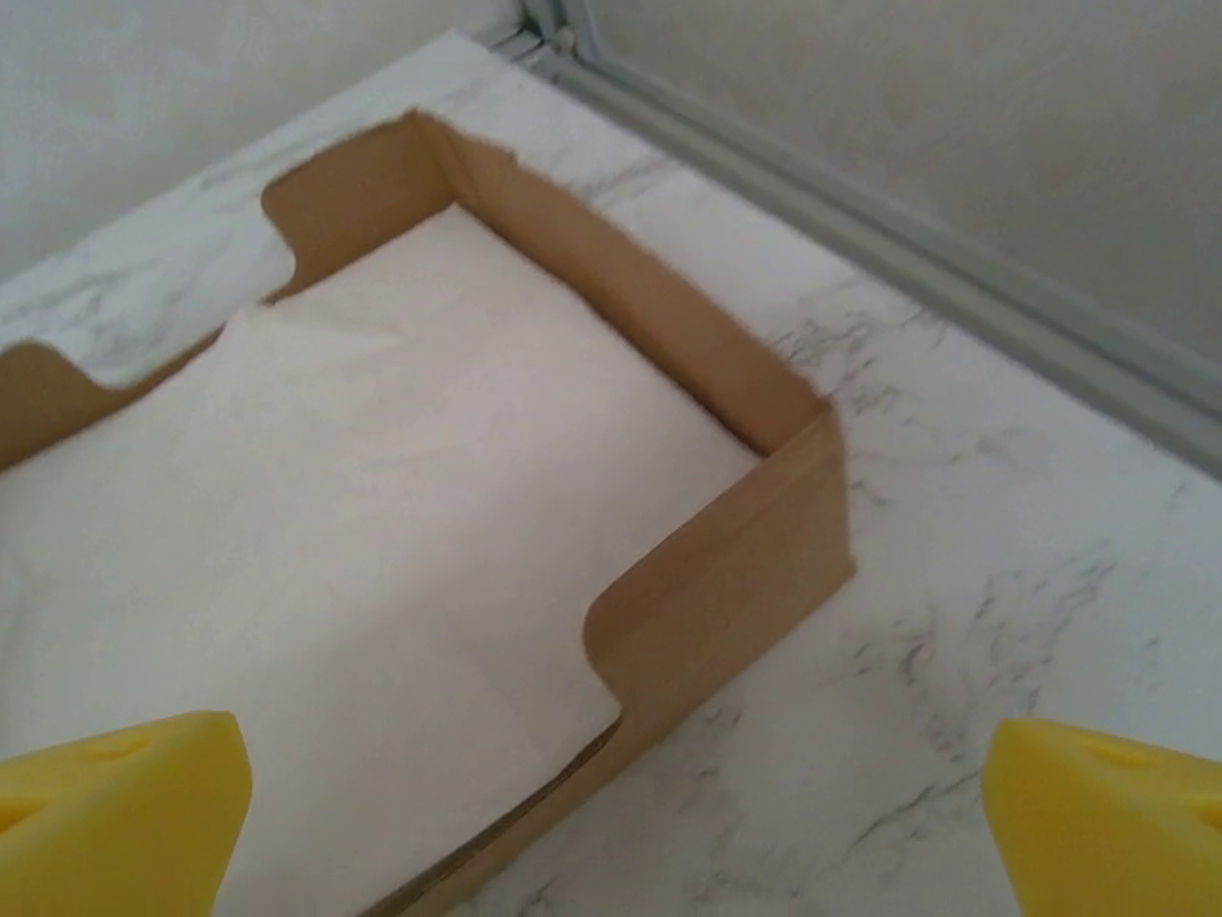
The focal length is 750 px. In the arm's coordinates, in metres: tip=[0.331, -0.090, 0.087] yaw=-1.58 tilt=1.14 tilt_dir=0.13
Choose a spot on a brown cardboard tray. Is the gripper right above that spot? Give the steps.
Brown cardboard tray: at (764, 488)
Going straight down, the gripper lands at: (718, 875)
Offset right in the image: about 0.023 m
Offset up in the image: about 0.051 m
Image right, in the arm's axes = (cos(yaw), sin(yaw)) = (cos(-1.58), sin(-1.58)) = (-0.009, -1.000)
Image up, in the arm's axes = (-sin(yaw), cos(yaw)) = (1.000, -0.009)
Move = offset right * image right + offset up * image up = 0.023 * (-0.009, -1.000) + 0.051 * (1.000, -0.009) = (0.051, -0.023) m
Target = tip + move = (0.331, -0.090) + (0.051, -0.023) = (0.382, -0.113) m
Distance to move = sqrt(0.051^2 + (-0.023)^2) = 0.056 m
Lined up (within 0.02 m)? 0.056 >= 0.02, so no
